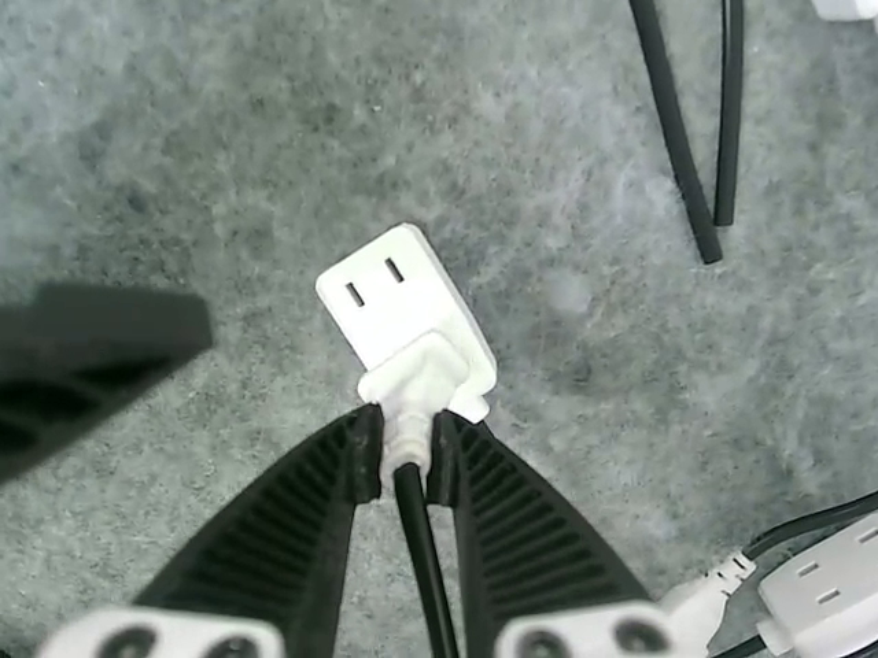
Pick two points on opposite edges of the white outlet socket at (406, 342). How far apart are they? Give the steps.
Physical size ≈ 3.2 cm
Edges: (366, 368), (466, 304)
Size in the image = √((466 − 366)² + (368 − 304)²) = 119 px
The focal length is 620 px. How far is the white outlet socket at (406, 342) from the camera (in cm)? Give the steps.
Depth = focal length × physical size / size in the image = 620 × 3.2 / 119 = 16.7 cm
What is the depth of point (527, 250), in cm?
17.6
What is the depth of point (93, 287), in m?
0.17
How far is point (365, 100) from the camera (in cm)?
16.3
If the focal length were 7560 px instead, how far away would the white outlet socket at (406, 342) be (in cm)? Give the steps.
Depth = focal length × physical size / size in the image = 7560 × 3.2 / 119 = 203.3 cm
